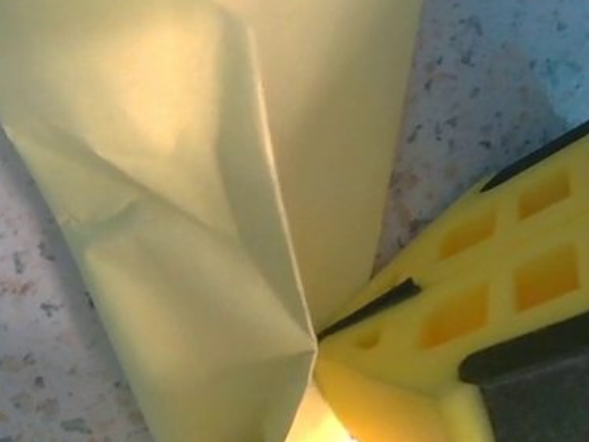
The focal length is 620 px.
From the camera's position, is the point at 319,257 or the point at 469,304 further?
the point at 319,257

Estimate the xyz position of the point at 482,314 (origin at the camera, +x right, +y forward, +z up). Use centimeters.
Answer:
(2.3, 7.6, -1.1)

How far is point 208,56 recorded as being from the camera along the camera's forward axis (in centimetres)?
9.4

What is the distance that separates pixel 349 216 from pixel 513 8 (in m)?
0.05

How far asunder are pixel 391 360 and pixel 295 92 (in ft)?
0.15

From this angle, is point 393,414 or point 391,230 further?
point 391,230

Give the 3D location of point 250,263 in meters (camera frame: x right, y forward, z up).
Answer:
(-0.007, 0.098, -0.007)

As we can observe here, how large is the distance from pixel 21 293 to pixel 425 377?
56 mm

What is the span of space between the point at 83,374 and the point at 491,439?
0.06m

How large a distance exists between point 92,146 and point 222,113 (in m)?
0.02

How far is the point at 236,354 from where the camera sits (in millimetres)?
96

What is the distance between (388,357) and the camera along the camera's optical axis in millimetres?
80

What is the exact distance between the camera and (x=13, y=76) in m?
0.08

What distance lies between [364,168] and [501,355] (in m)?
0.05

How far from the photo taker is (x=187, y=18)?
0.303ft

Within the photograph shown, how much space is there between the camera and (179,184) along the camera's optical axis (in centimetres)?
9.2

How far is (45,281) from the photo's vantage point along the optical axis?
0.283 ft

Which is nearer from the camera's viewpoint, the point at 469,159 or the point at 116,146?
the point at 116,146

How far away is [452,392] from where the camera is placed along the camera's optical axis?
6.5 cm

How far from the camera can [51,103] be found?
3.30 inches

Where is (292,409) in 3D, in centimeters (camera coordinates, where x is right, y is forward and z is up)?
(0.0, 10.0, -3.1)
